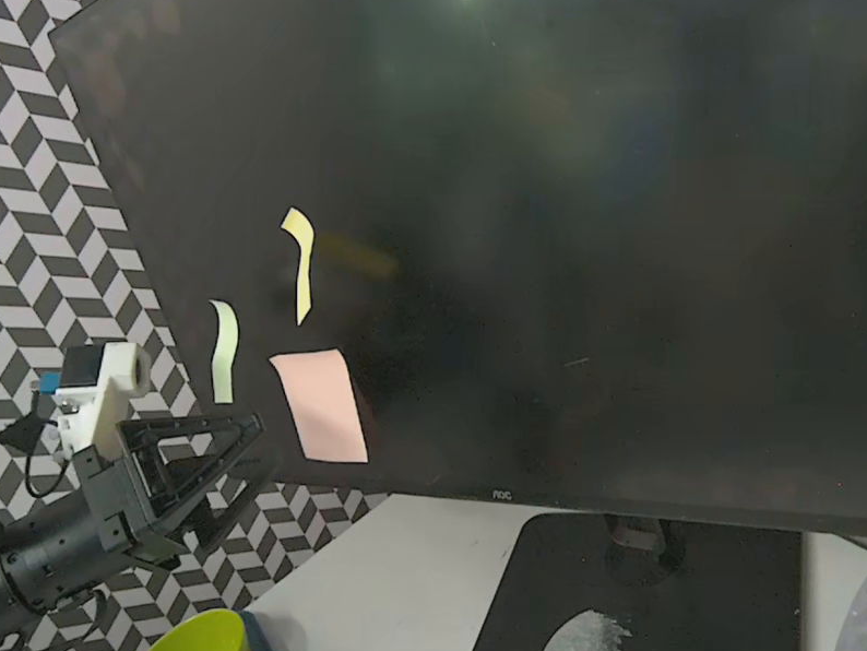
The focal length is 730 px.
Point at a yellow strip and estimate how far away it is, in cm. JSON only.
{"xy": [296, 225], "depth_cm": 45.1}
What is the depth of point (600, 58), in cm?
30.7
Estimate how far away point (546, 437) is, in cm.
39.7
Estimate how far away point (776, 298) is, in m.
0.305
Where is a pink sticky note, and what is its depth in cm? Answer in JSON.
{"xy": [310, 371], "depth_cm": 49.4}
